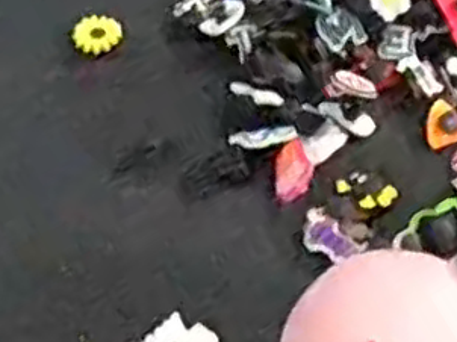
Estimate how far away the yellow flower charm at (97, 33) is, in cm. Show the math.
Opposite edges: (69, 36), (124, 36)
Actual size ≈ 2.9 cm
Size in pixels = 124 - 69 = 55 px
Focal length ≈ 940 px
Distance from the camera = focal length * actual size / size in pixels = 940 * 2.9 / 55 = 49.6 cm
